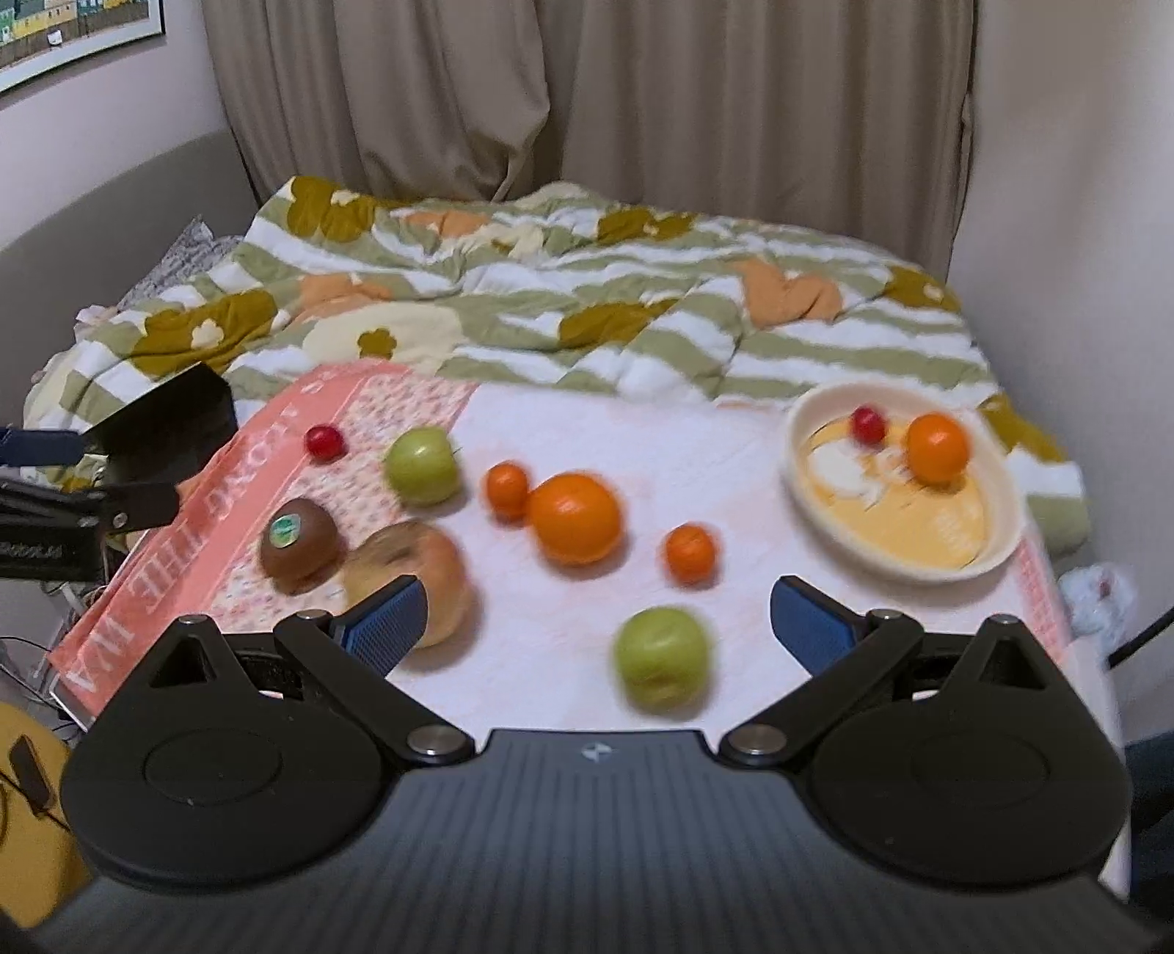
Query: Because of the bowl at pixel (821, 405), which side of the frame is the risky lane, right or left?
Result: Right.
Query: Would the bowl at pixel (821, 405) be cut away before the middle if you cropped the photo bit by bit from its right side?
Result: Yes.
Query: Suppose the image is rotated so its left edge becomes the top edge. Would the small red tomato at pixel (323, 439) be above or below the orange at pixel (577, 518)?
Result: Above.
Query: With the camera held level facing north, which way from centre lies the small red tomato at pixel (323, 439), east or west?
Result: West.
